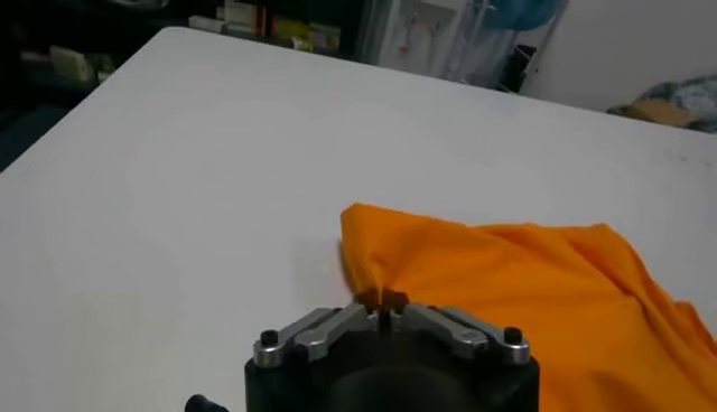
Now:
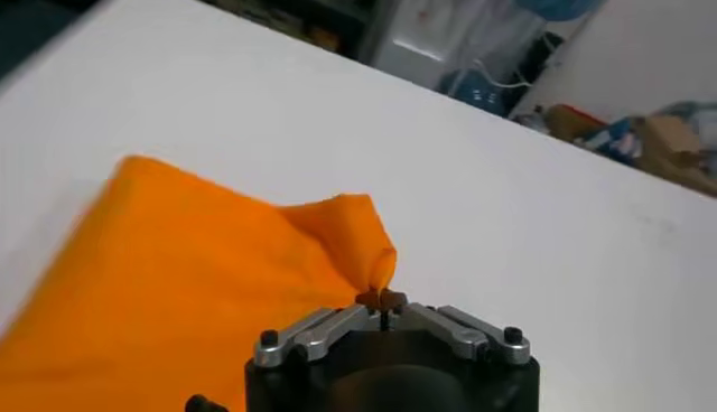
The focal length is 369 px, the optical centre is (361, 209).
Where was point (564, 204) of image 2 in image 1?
[604, 153]
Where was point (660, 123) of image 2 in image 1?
[644, 107]
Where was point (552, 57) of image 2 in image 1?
[529, 66]
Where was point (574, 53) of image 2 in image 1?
[548, 58]
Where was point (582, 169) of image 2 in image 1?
[606, 126]
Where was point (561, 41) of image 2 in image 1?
[534, 50]
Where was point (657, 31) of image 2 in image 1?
[618, 26]
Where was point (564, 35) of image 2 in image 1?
[534, 44]
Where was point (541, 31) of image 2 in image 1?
[513, 46]
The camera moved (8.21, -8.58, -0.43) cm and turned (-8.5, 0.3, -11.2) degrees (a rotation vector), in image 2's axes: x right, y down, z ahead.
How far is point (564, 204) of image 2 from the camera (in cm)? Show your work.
Same point in image 1: (604, 153)
Lens distortion: small
Corrected for the turn = (604, 153) rotated by (8.5, -0.3, 11.2) degrees = (619, 146)
Shift in y = 146 - 204 = -58 px
Pixels from centre = 146 - 209 = -63 px
Depth = (focal length * move down - pixels from centre * move ahead) / shift = (369 * (-8.58) - (-63) * (-0.43)) / (-58) = (-3166.02 - 27.09) / (-58) = -3193.11 / (-58) = 55.1 cm
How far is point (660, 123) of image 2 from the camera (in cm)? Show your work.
Same point in image 1: (644, 107)
Lens distortion: small
Corrected for the turn = (644, 107) rotated by (8.5, -0.3, 11.2) degrees = (673, 107)
Shift in y = 107 - 123 = -16 px
Pixels from centre = 107 - 209 = -102 px
Depth = (focal length * move down - pixels from centre * move ahead) / shift = (369 * (-8.58) - (-102) * (-0.43)) / (-16) = (-3166.02 - 43.86) / (-16) = -3209.88 / (-16) = 200.6 cm
